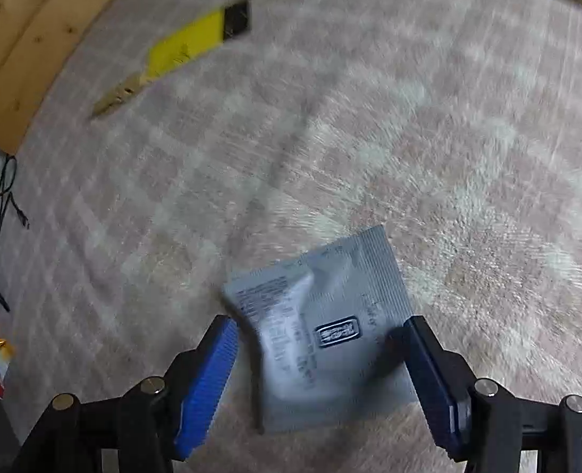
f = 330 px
What depth does the camera see the crumpled grey foil sachet at pixel column 321, row 336 at (mm)? A rough figure will do.
Answer: Approximately 135 mm.
What depth does the camera see the spot at column 97, row 73 at (mm)? A rough figure will do.
Answer: Approximately 278 mm.
What depth does the camera see the spot at column 263, row 146 at (mm)? A rough figure will do.
Answer: Approximately 168 mm.
